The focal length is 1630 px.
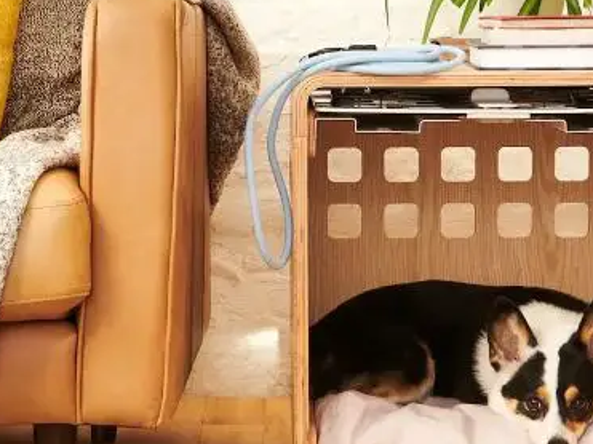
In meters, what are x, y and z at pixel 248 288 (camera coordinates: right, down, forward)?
(-0.09, 0.12, 3.06)

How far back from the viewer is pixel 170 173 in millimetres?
2012

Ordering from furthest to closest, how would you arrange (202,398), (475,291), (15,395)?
(202,398)
(475,291)
(15,395)

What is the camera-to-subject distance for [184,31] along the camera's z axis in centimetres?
205

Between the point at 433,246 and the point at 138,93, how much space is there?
28.8 inches

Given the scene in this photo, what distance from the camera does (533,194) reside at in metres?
2.55

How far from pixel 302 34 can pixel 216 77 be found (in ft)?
2.28

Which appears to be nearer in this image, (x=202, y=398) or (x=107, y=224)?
(x=107, y=224)

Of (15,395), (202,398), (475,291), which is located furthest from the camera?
(202,398)

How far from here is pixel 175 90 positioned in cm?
201

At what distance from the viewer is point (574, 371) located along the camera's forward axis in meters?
2.15

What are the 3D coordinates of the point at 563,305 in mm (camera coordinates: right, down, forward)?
(374, 118, 2319)

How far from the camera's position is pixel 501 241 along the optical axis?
2.57 m

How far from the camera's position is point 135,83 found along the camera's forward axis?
1993 mm

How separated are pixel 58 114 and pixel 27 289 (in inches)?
22.1

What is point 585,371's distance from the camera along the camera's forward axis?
2.16m

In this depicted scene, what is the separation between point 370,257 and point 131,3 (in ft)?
2.37

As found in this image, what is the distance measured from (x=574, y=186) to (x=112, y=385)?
91 cm

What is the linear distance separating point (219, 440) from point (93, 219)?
0.76 metres

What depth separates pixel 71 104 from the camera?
2.46m

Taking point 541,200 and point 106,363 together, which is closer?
point 106,363

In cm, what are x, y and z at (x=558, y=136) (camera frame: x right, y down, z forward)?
(41, -13, 259)

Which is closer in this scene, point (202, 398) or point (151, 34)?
point (151, 34)
